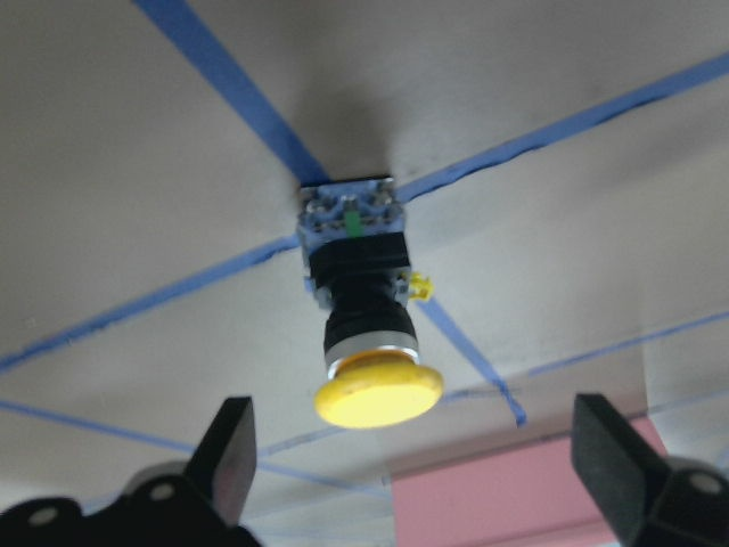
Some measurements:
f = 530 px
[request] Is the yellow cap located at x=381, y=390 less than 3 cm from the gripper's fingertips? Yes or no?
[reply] yes
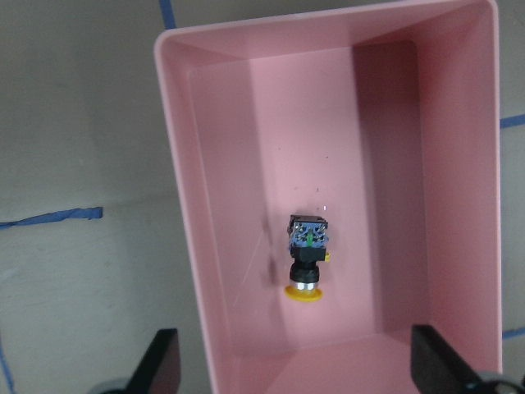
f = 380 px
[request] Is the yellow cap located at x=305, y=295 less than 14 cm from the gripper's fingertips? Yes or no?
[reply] no
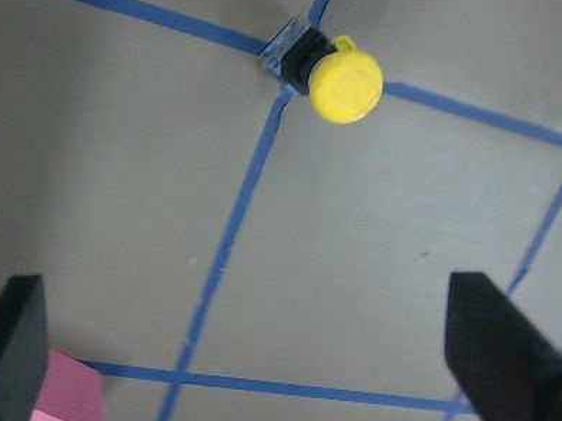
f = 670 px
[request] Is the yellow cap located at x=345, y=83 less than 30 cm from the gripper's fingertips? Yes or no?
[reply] yes
